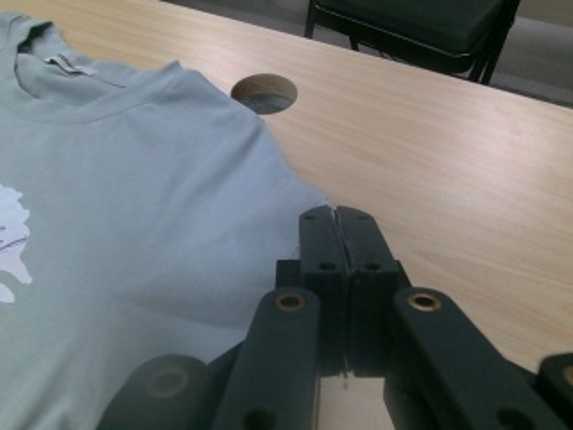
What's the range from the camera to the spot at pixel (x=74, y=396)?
around 16.7 centimetres
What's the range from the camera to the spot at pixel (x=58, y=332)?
around 18.2 centimetres
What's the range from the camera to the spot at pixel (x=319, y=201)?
around 22.8 centimetres
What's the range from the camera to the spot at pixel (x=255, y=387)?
around 5.3 centimetres
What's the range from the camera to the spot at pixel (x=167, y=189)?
around 23.4 centimetres
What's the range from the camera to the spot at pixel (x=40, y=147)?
around 25.7 centimetres
